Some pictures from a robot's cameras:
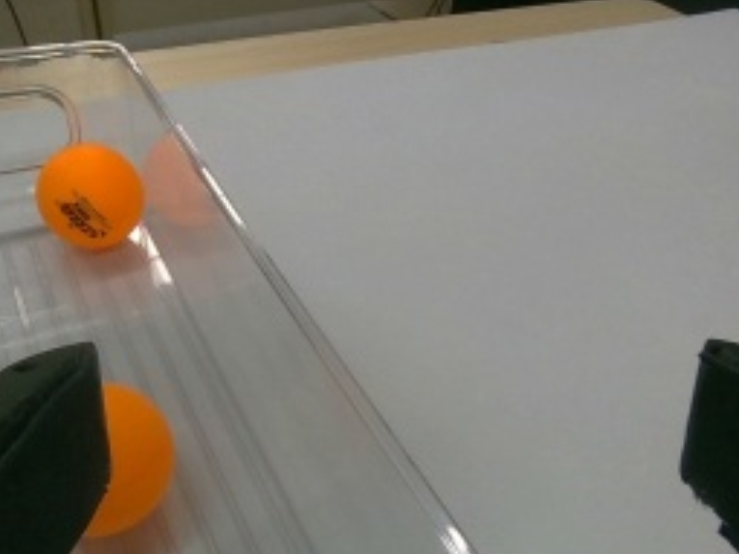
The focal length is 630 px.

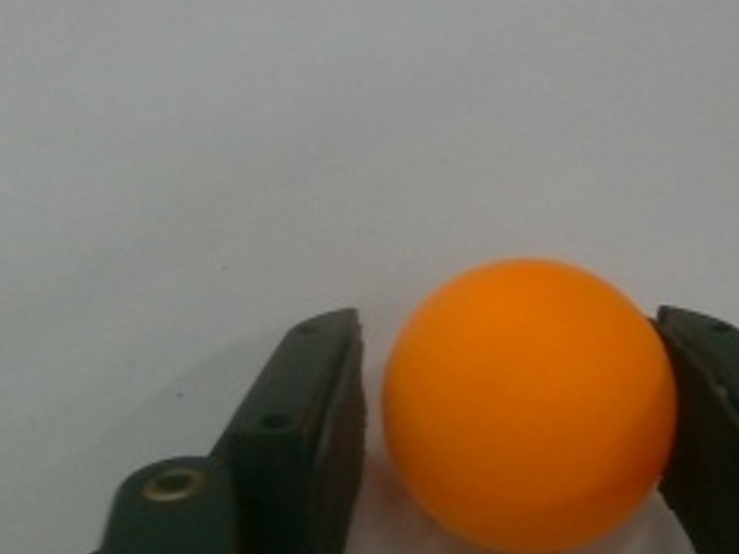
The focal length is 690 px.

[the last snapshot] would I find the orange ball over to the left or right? right
